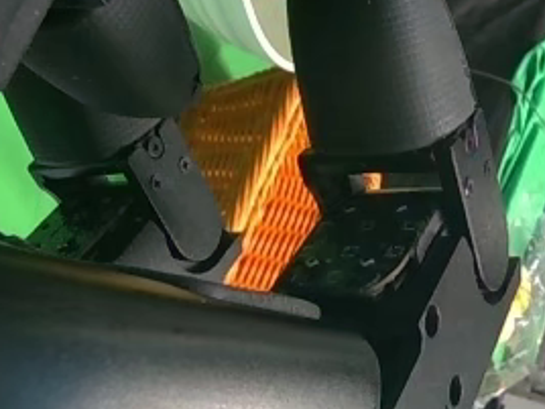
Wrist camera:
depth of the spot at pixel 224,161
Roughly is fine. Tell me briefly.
About 15 inches from the camera.

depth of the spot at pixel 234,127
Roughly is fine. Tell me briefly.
About 16 inches from the camera.

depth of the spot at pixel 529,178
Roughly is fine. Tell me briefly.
About 44 inches from the camera.

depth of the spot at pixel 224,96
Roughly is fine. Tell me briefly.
About 17 inches from the camera.

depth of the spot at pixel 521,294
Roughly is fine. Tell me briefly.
About 40 inches from the camera.

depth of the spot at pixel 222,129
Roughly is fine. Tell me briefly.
About 16 inches from the camera.

